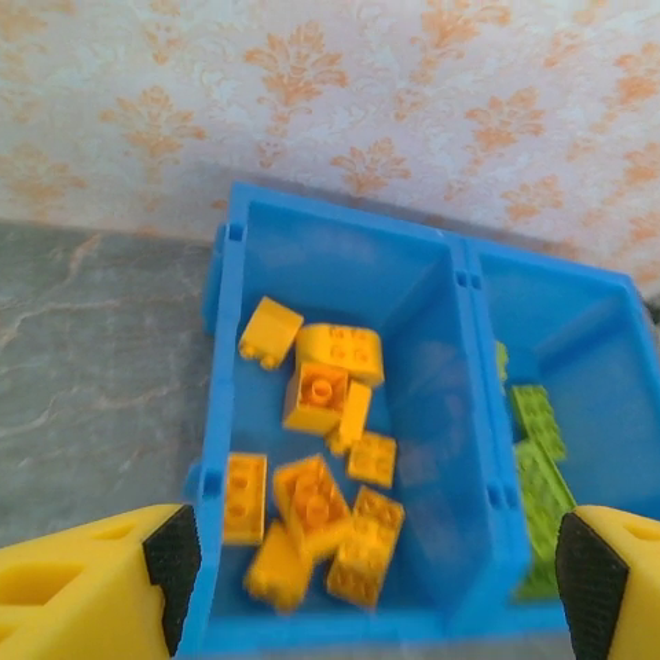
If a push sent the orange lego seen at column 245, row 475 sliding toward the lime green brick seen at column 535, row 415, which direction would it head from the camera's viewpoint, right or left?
right
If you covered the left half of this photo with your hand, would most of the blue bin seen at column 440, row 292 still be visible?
yes
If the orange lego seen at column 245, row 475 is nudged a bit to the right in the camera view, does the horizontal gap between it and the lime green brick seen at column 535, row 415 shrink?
yes
